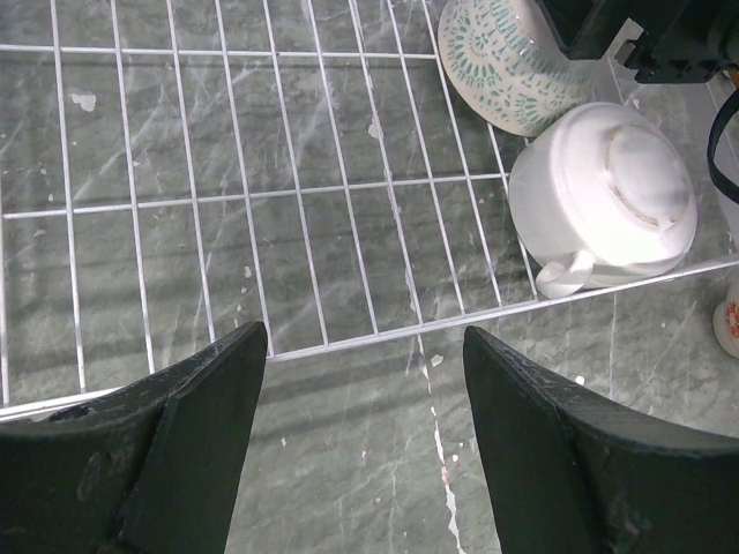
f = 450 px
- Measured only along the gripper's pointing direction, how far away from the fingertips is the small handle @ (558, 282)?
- Looks like 75mm.
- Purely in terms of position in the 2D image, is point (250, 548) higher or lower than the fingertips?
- In the 2D image, point (250, 548) appears lower than the fingertips.
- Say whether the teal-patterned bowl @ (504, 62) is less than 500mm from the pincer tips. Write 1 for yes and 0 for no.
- 1
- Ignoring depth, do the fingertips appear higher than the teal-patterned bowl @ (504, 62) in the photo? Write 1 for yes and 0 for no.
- 0.
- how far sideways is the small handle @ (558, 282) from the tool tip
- 100mm right or so.
